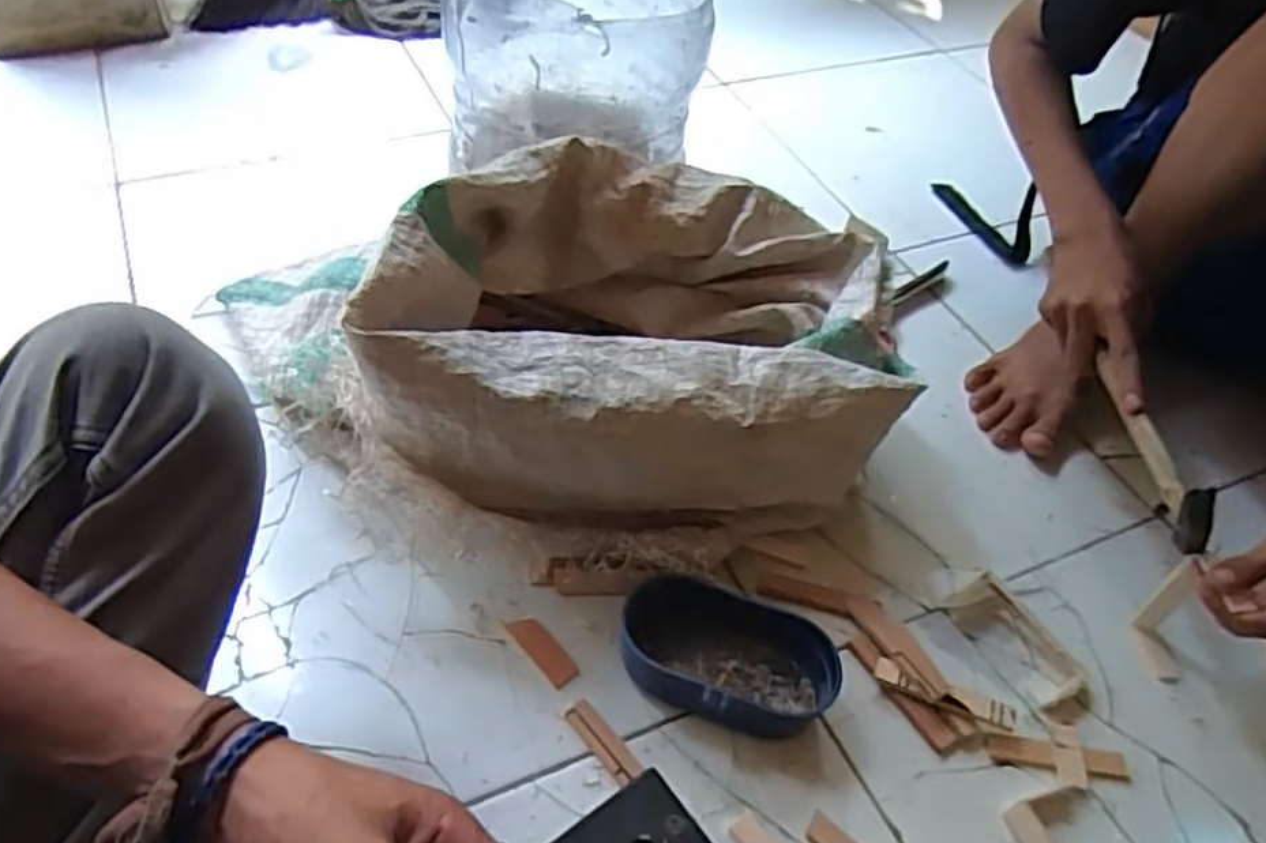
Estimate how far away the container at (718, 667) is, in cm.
63.4
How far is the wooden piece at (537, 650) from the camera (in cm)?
65.0
